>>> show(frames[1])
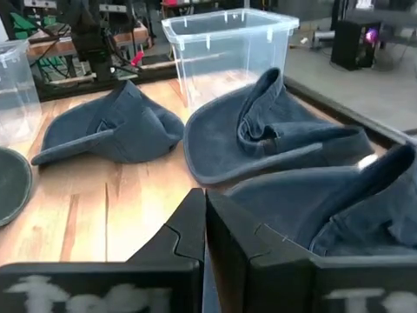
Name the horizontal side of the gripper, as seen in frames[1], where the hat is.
Left

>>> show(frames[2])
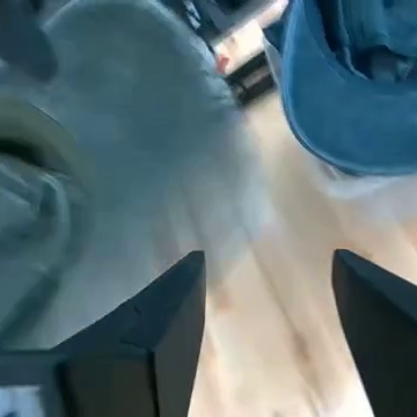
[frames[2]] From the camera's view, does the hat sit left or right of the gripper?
Right

